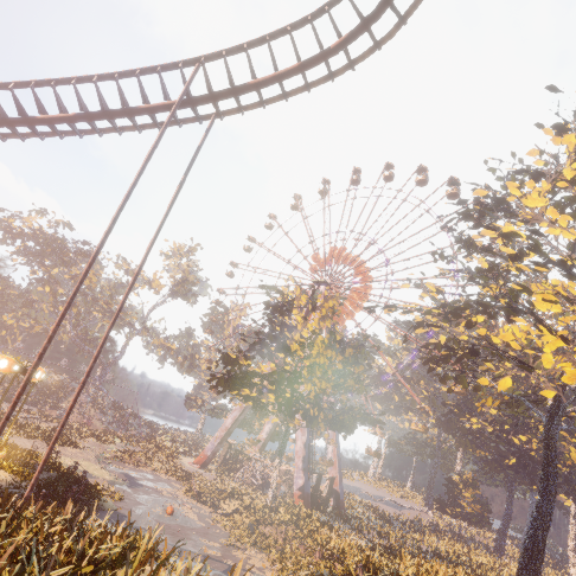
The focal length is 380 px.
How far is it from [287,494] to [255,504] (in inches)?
522

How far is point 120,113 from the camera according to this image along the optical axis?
15.3 m

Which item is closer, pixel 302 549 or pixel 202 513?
pixel 302 549

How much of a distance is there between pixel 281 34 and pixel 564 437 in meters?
48.5

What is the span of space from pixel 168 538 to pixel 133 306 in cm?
5470

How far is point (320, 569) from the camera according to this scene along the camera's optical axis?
53.0 feet

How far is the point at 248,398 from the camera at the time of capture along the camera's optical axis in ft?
103

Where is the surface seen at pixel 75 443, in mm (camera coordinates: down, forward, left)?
(13074, 30362, 17768)

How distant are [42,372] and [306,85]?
1652 centimetres

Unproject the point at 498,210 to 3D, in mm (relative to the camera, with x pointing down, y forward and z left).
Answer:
(-5619, 28976, -15530)

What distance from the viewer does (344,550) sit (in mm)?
19523

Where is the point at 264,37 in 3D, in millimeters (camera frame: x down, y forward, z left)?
(-9054, 14355, 874)

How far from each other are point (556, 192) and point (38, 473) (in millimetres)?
31400

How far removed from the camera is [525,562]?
828 inches

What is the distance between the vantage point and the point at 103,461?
30899 millimetres

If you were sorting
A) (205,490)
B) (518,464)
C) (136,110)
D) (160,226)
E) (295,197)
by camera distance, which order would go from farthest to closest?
(295,197) → (518,464) → (205,490) → (136,110) → (160,226)

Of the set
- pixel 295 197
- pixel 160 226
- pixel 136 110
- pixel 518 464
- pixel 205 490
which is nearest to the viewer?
pixel 160 226

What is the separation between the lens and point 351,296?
49680mm

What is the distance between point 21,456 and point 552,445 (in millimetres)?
30365

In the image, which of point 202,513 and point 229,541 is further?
point 202,513

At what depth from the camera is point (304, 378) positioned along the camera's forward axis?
28.1m

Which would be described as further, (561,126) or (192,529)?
(561,126)

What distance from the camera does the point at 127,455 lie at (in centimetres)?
3448
